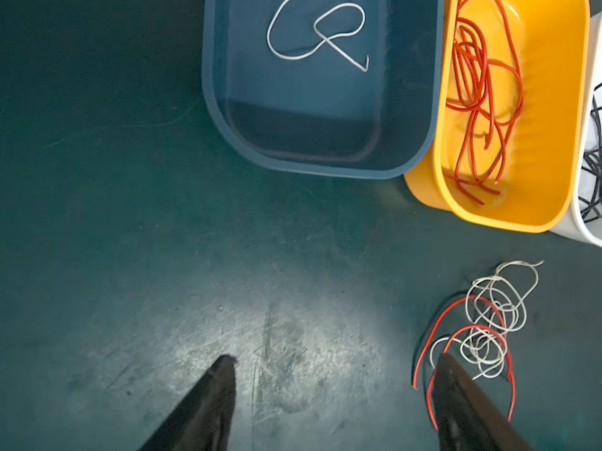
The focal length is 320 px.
**The blue bin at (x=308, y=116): does the gripper go up or down in its camera picture to point straight at it? Answer in JSON.**
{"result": "up"}

**if the hand moves 90 millimeters straight ahead, does it still fall short of the blue bin
Answer in JSON.**
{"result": true}

**Which way, and how far, should the hand shift sideways to be centered on the blue bin, in mm? Roughly is fine. Answer in JSON. Use signs: + is right.**
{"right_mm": -21}

